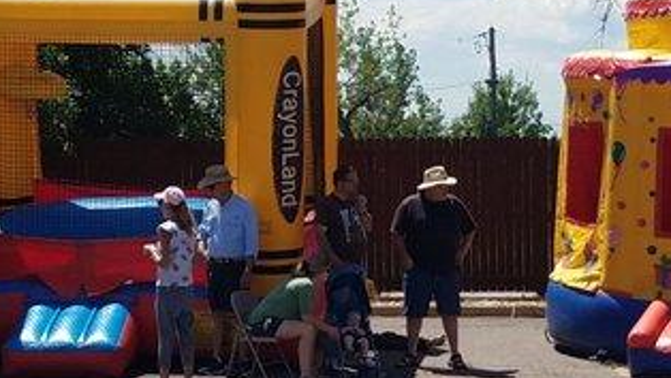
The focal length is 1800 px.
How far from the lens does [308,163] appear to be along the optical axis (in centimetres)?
1593

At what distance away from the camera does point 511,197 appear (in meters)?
19.6

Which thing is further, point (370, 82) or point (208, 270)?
point (370, 82)

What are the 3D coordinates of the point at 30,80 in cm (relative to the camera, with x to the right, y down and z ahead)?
(-275, -99, 1637)

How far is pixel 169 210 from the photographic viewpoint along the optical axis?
12.9m

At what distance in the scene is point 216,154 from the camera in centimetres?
1958

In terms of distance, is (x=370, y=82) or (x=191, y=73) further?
(x=370, y=82)

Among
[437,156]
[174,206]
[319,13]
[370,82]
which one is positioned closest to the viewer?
[174,206]

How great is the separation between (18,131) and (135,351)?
10.8 ft

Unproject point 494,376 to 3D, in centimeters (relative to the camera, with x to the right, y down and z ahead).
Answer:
(124, 146, 1406)

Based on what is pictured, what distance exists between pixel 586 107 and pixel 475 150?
4.35 meters

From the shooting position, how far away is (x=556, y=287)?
1551cm

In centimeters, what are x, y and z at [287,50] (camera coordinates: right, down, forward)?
(-37, -108, 1402)

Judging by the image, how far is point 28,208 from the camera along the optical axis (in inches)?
594

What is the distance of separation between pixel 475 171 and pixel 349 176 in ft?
18.4

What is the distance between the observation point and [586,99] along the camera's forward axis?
1530 cm

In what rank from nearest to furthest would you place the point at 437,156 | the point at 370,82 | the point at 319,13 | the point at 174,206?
the point at 174,206 < the point at 319,13 < the point at 437,156 < the point at 370,82

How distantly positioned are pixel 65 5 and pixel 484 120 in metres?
44.7

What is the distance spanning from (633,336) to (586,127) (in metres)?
2.20

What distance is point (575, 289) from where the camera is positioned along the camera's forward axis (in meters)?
15.2

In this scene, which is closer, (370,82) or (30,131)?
(30,131)

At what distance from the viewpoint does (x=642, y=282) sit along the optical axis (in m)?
14.6

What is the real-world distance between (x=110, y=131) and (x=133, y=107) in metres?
0.40
